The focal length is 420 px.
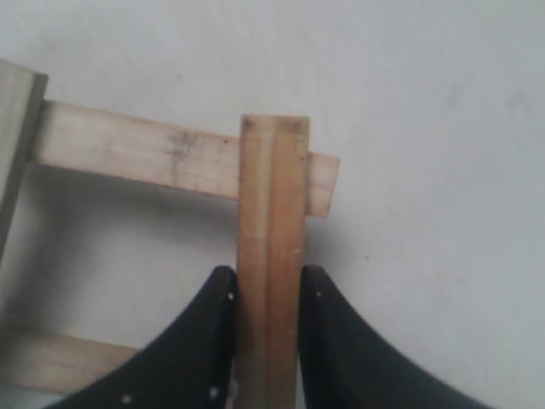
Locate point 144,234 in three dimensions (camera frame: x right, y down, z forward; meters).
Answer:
(-0.047, 0.018, 0.156)

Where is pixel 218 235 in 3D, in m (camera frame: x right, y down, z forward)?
(-0.020, 0.018, 0.160)

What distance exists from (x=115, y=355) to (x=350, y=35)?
0.482 feet

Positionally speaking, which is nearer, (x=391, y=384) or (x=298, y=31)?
(x=391, y=384)

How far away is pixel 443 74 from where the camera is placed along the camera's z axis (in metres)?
0.169

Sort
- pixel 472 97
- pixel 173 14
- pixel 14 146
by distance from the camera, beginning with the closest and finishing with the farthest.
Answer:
pixel 14 146 → pixel 173 14 → pixel 472 97

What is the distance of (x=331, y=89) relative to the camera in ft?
0.534

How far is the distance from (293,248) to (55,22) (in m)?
0.116

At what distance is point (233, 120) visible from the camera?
158mm

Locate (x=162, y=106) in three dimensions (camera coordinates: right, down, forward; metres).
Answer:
(-0.040, -0.030, 0.154)

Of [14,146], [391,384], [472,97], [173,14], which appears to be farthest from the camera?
[472,97]

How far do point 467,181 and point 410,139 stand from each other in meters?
0.031

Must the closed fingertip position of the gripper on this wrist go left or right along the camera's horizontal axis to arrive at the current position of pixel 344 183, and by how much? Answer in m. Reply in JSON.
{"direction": "right", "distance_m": 0.030}

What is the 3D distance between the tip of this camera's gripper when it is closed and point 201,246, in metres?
0.048

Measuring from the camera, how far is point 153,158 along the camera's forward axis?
4.07 inches

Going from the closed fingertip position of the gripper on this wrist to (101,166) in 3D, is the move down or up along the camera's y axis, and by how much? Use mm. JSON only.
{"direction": "up", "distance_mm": 37}

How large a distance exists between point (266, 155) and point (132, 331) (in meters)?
0.099

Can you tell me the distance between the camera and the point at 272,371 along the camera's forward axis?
0.105 metres

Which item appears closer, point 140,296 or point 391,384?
point 391,384

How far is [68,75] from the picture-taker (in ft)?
0.484

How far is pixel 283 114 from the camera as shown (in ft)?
0.527

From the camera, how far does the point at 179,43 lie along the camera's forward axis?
15.3 cm

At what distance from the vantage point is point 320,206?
0.107 m

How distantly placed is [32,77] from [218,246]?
0.284 feet

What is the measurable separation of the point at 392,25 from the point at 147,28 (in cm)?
9.2

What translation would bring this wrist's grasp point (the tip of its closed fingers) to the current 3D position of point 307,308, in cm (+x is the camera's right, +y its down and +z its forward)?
(0.9, -0.5, -2.7)

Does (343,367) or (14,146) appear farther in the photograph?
(14,146)
